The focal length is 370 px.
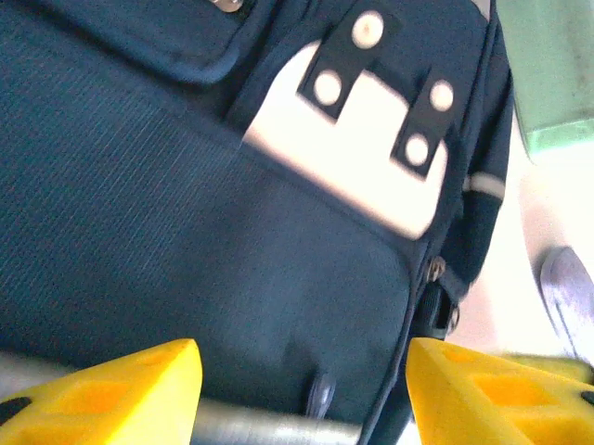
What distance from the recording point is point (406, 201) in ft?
0.63

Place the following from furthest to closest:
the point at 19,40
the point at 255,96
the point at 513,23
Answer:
1. the point at 513,23
2. the point at 255,96
3. the point at 19,40

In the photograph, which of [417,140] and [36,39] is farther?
[417,140]

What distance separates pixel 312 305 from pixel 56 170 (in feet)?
0.37

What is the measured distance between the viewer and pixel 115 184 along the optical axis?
0.13 metres

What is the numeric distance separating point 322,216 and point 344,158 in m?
0.03

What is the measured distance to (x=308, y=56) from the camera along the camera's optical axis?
0.557ft

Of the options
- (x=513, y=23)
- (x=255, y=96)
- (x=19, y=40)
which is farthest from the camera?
(x=513, y=23)

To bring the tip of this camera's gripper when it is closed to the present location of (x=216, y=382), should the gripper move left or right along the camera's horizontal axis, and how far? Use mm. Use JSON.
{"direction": "left", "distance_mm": 34}

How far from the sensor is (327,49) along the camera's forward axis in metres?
0.17

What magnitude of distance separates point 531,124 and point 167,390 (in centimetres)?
42.3

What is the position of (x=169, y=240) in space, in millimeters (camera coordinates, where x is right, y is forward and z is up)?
(-47, 135, -7)

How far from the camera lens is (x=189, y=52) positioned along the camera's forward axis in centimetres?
14.1

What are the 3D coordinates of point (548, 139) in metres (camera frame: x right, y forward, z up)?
(0.253, 0.365, 0.083)

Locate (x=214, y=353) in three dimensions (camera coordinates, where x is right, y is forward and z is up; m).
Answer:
(-0.033, 0.143, -0.052)

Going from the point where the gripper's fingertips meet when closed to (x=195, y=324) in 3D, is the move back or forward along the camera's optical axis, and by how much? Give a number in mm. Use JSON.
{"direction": "forward", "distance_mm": 46}

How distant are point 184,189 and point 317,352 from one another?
0.318 feet

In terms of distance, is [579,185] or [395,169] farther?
[579,185]

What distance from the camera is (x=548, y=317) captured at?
0.41m

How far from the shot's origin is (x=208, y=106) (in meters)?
0.15

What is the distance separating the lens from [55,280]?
0.387ft

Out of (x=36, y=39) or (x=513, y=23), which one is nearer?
(x=36, y=39)

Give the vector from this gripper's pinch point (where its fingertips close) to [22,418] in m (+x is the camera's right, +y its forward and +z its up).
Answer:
(-0.046, -0.035, 0.003)

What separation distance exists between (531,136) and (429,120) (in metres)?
0.25

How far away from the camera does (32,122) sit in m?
0.12

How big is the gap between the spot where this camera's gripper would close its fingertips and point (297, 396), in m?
0.08

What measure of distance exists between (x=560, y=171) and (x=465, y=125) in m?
0.29
